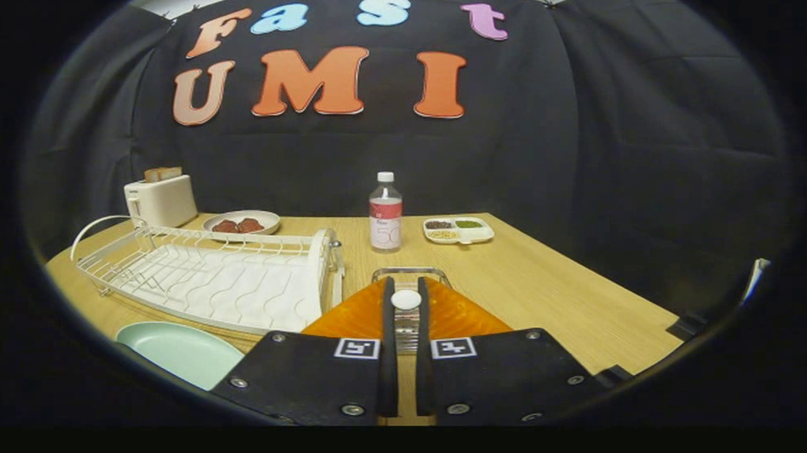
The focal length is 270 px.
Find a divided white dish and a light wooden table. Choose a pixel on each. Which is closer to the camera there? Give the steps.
Divided white dish: at (458, 230), depth: about 57.7 cm
Light wooden table: at (561, 292), depth: about 32.3 cm
Depths: 32.3 < 57.7
Closer: light wooden table
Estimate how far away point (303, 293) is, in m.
0.32
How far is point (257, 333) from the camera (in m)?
0.21
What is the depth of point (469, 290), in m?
0.35
